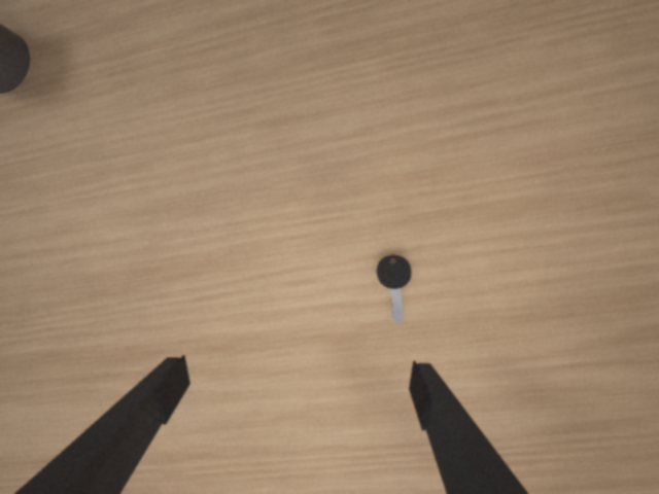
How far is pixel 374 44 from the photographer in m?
0.171

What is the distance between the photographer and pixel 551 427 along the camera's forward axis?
15.2cm

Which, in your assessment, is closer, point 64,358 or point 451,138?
point 451,138

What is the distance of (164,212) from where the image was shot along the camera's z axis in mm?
184

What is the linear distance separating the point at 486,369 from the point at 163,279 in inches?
8.19

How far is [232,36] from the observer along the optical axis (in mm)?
182

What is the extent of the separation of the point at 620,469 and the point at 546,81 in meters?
0.217

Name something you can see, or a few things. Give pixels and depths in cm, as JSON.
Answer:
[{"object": "key", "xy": [394, 281], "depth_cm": 16.2}]

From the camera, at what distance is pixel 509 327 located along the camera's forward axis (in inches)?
6.16

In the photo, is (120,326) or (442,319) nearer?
(442,319)

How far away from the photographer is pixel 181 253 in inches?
7.16

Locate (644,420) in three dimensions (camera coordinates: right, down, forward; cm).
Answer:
(16.8, 9.3, 14.7)

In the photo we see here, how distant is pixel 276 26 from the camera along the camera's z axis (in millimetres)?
179

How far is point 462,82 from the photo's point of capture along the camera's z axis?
16.3 cm

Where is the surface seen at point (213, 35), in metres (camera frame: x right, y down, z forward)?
(-0.078, -0.142, 0.184)

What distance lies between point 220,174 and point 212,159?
0.039 feet

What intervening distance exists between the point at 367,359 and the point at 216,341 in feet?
0.316
